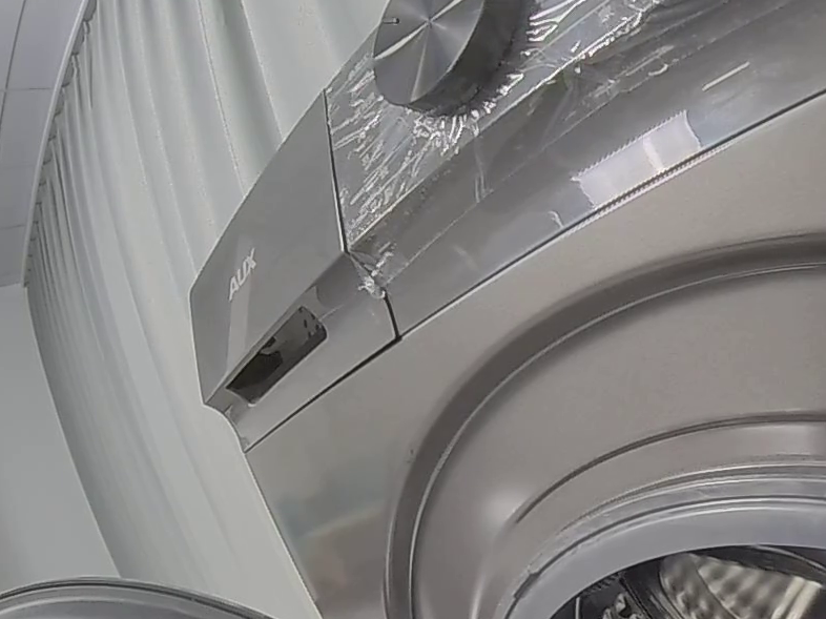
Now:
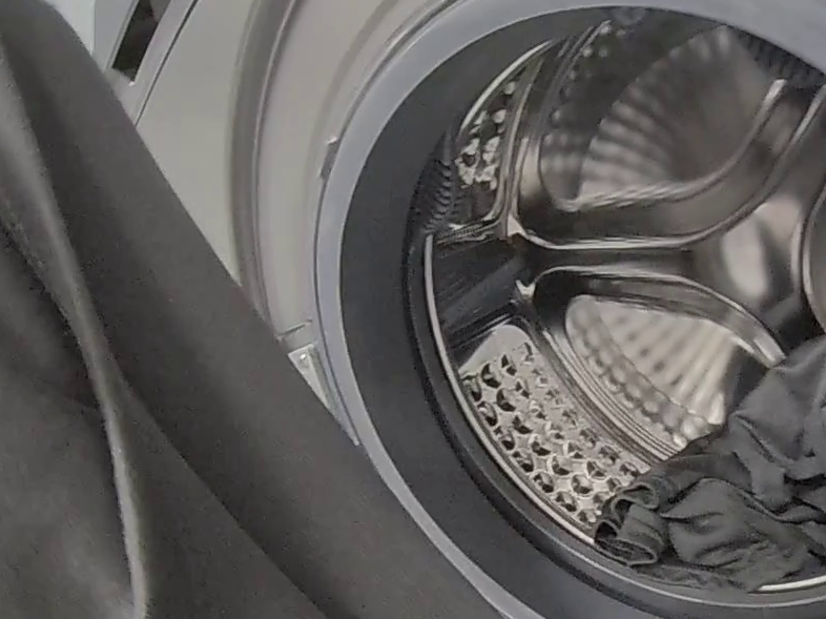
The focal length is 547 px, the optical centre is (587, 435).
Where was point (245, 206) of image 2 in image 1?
[402, 571]
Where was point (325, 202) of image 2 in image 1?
[515, 612]
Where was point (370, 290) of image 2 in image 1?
out of view
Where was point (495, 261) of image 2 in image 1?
hidden
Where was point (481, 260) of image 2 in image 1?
hidden
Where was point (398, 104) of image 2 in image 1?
[619, 570]
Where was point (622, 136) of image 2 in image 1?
hidden
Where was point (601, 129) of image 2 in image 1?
hidden
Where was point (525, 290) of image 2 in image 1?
hidden
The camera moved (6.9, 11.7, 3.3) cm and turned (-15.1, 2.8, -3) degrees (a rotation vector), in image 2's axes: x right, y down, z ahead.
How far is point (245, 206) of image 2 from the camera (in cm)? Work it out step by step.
Same point in image 1: (402, 571)
Lens distortion: too large to triangulate
Estimated depth ≈ 25.4 cm
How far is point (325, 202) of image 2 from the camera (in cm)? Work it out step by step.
Same point in image 1: (515, 612)
Lens distortion: too large to triangulate
Estimated depth ≈ 21.7 cm
